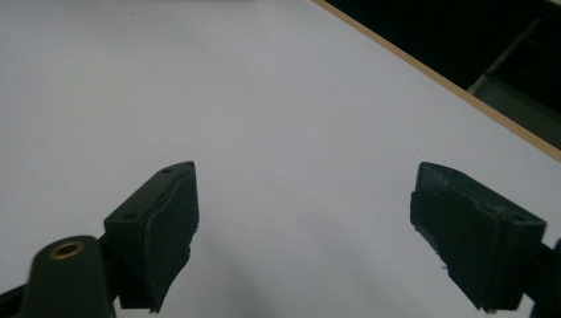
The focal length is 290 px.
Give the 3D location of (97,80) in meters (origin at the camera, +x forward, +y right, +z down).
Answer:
(0.202, -0.129, -0.056)

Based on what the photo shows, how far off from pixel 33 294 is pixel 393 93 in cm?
33.5

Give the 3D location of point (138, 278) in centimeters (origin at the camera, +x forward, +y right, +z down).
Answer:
(6.3, -3.1, 2.6)

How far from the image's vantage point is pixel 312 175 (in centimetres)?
19.8

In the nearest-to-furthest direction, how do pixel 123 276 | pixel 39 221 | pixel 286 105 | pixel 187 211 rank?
pixel 123 276 < pixel 187 211 < pixel 39 221 < pixel 286 105

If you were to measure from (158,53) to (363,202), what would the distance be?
0.674 ft

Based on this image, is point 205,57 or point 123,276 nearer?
point 123,276

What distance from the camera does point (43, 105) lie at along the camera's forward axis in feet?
0.569

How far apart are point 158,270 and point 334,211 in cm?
13.1

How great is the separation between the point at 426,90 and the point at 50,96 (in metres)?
0.370

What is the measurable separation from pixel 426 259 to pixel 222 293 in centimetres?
12.6

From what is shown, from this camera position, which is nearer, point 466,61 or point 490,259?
point 490,259

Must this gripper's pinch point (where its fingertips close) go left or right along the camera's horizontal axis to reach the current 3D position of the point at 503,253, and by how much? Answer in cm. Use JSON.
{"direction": "right", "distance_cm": 4.0}

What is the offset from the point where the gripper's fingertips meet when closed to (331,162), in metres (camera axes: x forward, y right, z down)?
(0.100, 0.029, -0.004)

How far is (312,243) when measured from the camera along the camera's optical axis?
162mm

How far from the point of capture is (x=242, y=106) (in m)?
0.227

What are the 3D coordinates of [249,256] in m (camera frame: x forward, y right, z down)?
(0.146, -0.015, 0.050)

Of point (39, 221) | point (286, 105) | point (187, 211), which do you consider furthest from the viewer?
point (286, 105)

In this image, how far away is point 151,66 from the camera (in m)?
0.229

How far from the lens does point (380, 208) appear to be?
7.68 inches

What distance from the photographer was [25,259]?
0.118 m

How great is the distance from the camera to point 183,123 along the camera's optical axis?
0.643ft

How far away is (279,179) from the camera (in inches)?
7.35

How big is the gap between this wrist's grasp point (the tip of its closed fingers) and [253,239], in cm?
5.9

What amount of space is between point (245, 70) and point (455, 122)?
0.774ft

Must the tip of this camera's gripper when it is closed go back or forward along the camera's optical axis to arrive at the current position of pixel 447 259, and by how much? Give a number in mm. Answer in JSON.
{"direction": "back", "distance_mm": 33}

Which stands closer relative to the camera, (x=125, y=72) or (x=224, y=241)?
(x=224, y=241)
